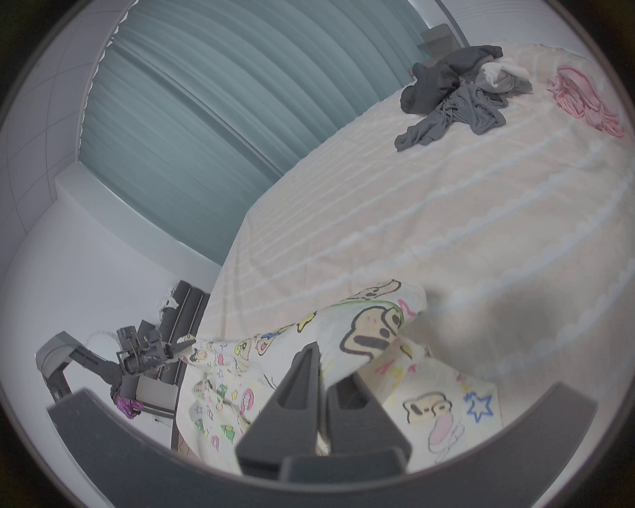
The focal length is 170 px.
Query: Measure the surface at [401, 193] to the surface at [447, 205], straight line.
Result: 9.5 cm
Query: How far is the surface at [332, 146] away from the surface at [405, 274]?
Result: 78.9 cm
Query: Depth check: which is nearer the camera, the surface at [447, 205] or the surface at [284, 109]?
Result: the surface at [447, 205]
